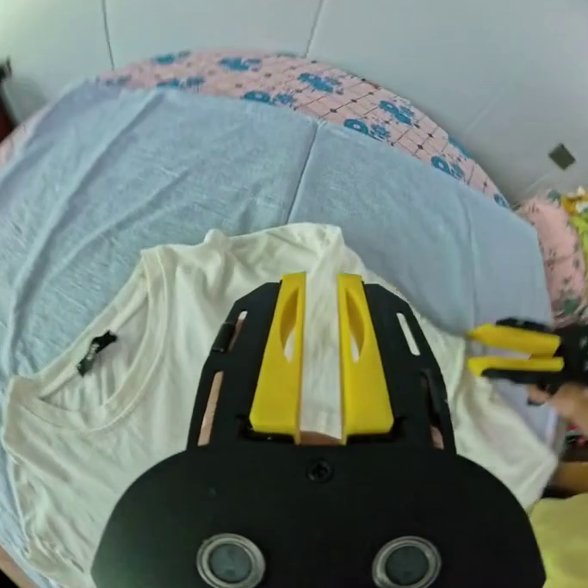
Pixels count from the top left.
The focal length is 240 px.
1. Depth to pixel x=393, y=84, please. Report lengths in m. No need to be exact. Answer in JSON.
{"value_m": 0.56}
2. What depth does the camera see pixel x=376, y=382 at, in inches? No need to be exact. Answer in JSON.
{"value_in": 3}
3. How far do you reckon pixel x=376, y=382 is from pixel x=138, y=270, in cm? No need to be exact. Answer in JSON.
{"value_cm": 29}
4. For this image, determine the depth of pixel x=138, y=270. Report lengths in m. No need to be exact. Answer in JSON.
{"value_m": 0.26}
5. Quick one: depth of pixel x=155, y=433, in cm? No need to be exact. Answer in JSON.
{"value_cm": 21}
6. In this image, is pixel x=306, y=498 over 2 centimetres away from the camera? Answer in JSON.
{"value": true}
